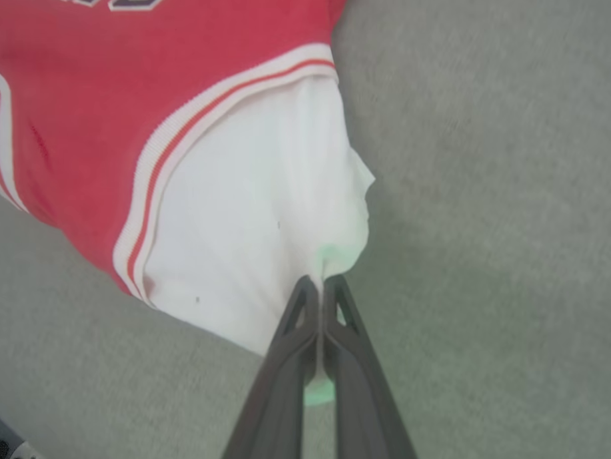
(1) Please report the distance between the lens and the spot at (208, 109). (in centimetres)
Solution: about 15.0 cm
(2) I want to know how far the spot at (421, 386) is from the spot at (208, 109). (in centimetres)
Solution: about 16.2 cm
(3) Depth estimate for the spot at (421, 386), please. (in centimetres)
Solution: about 15.4 cm
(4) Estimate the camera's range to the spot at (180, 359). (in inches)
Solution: about 6.8 in
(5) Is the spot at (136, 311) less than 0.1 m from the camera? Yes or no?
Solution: no
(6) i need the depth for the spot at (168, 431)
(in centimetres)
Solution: about 17.3 cm
